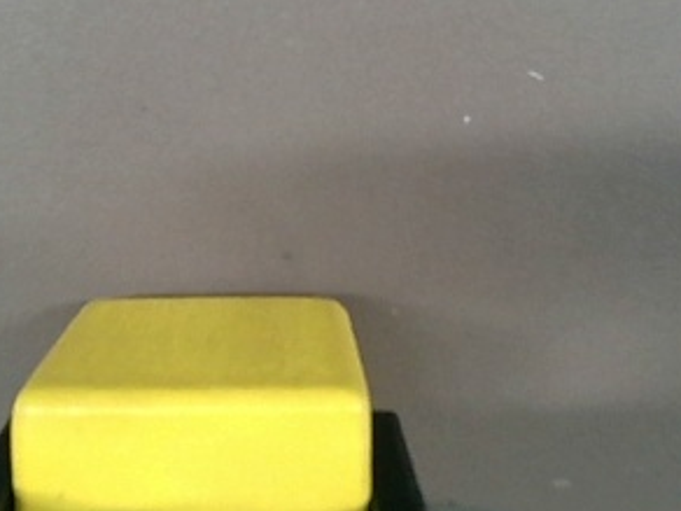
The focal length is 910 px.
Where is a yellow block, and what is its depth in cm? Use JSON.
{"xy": [190, 432], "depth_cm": 12.4}
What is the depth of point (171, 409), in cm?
12.5
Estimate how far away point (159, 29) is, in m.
0.171
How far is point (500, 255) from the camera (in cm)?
17.5
